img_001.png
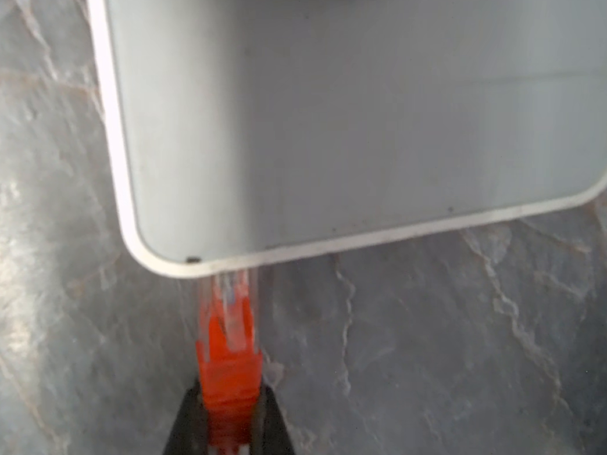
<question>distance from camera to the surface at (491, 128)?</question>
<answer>8.3 cm.</answer>
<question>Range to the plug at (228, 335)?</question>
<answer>8.3 cm.</answer>
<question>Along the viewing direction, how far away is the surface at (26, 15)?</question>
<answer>6.1 cm.</answer>
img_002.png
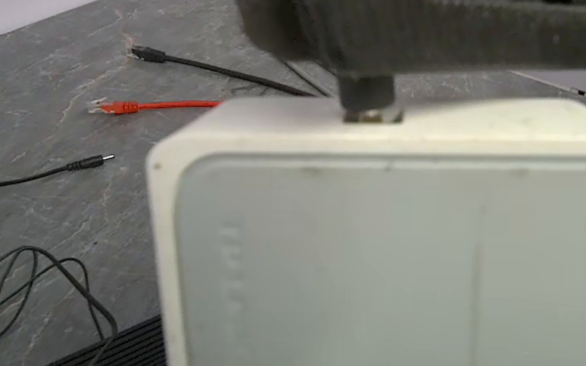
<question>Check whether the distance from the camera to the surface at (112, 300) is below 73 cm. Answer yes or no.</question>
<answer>Yes.</answer>
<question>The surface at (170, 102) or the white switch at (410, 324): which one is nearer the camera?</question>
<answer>The white switch at (410, 324).</answer>
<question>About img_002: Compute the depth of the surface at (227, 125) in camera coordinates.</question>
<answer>7.4 cm.</answer>
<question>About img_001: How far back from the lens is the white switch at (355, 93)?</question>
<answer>6.9 cm.</answer>
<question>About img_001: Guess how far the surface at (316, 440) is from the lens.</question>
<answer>11.9 cm.</answer>
